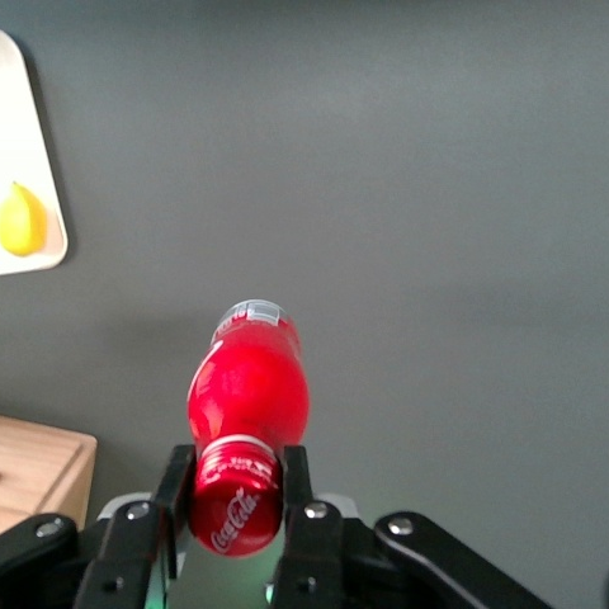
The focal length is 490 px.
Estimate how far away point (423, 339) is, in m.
0.631
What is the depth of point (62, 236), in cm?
58.4
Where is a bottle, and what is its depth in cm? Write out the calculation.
Pixel: (248, 399)
Edges: (190, 428), (303, 428)
Apparent size = 303 - 190 = 113 px
True size ≈ 4.2 cm
Depth = focal length * true size / apparent size = 490 * 4.2 / 113 = 18.2 cm
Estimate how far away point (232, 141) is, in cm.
56.0
